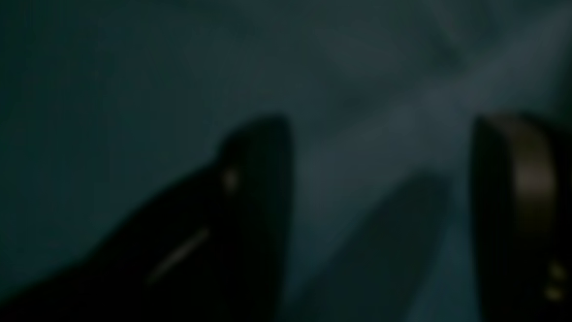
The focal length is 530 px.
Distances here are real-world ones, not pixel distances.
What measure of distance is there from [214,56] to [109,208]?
4.5cm

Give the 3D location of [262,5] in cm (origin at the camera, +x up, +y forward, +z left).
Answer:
(3.5, 12.4, 0.4)

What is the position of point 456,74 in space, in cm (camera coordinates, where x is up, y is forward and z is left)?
(2.1, 12.0, -4.0)

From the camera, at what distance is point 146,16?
128mm

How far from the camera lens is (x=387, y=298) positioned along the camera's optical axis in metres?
0.134

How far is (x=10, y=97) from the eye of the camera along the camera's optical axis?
0.446ft

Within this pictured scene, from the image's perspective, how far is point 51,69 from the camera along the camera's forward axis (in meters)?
0.133

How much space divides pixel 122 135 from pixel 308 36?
0.161 feet

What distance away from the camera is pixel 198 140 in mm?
132

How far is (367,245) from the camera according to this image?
13.2 cm

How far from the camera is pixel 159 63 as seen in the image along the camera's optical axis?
0.130 metres

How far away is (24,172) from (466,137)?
105 mm

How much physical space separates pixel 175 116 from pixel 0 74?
0.039m

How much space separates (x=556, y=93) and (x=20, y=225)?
0.435ft

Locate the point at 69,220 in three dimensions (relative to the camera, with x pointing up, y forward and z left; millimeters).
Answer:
(-15, 140, 50)

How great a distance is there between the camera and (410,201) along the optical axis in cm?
12.8

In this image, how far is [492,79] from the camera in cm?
11.9
